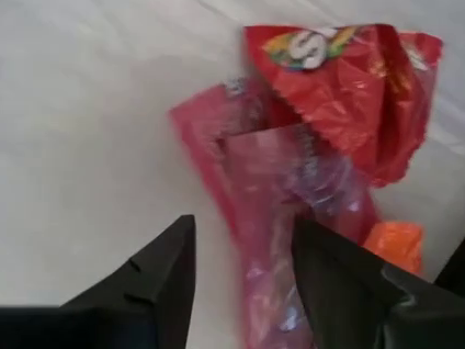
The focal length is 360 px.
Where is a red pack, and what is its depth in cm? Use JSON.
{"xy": [352, 72], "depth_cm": 11.8}
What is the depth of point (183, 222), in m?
0.10
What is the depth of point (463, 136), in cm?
15.8
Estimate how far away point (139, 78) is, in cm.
13.6
